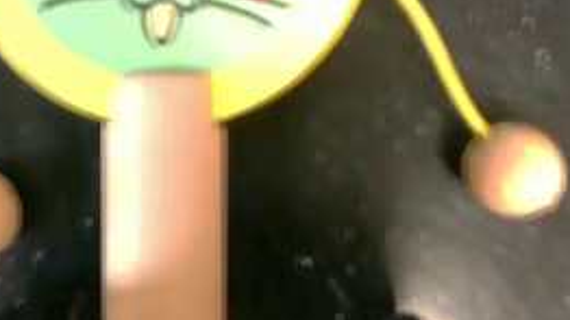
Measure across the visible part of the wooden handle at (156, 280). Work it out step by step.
Physical size ≈ 1.4 cm
Edge pixels: (101, 280), (225, 280)
Size in the image = 225 - 101 = 124 px
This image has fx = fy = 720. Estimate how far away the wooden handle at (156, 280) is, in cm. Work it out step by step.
Distance from the camera = focal length × physical size / size in the image = 720 × 1.4 / 124 = 8.1 cm
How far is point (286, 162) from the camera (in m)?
0.09
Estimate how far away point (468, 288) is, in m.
0.10
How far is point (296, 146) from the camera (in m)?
0.09
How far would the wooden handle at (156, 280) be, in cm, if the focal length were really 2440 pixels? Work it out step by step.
Distance from the camera = focal length × physical size / size in the image = 2440 × 1.4 / 124 = 27.5 cm
